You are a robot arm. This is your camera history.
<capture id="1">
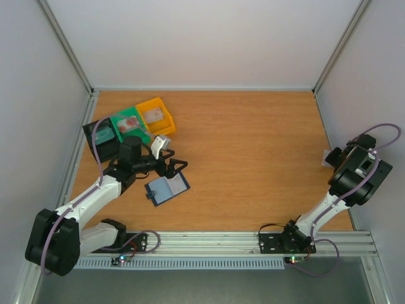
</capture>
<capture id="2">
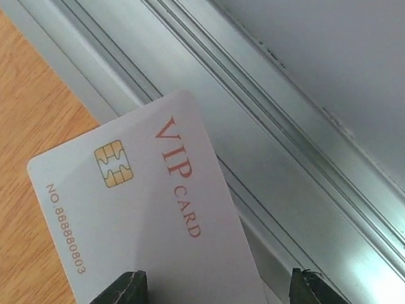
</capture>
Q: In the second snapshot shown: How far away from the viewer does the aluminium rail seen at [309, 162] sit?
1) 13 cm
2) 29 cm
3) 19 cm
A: 1
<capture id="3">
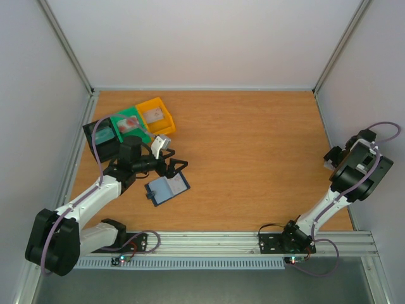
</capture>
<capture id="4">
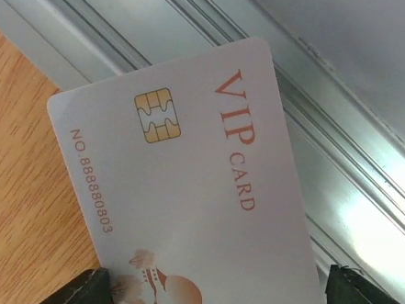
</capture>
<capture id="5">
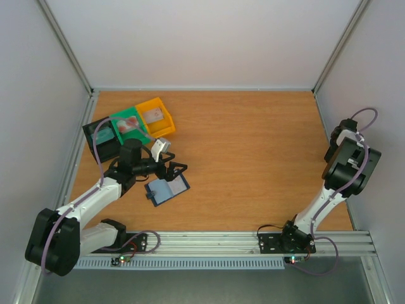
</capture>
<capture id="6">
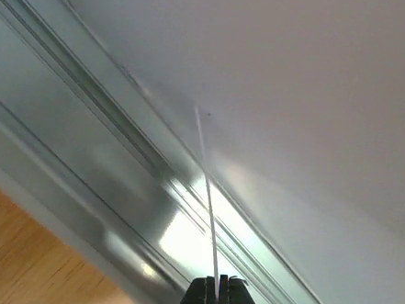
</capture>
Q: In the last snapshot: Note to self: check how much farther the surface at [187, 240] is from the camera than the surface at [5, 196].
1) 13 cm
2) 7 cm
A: 2
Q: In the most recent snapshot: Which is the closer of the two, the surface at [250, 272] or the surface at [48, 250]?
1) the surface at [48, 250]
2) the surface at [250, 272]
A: 1
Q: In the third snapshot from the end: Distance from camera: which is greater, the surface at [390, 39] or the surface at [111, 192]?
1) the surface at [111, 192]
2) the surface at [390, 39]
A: 2
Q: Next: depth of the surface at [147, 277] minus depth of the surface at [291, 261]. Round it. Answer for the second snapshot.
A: -4 cm
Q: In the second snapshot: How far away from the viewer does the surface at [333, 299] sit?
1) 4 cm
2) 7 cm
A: 2
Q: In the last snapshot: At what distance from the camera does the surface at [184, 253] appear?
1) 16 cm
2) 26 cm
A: 1
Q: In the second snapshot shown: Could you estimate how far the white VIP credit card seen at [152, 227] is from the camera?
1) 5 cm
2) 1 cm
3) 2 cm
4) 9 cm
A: 4
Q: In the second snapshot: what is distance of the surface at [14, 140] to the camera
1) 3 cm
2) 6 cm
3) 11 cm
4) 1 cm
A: 3
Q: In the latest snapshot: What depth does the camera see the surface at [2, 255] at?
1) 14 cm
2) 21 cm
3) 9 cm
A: 3
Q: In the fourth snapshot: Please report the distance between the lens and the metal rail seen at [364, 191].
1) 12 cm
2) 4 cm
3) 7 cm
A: 1
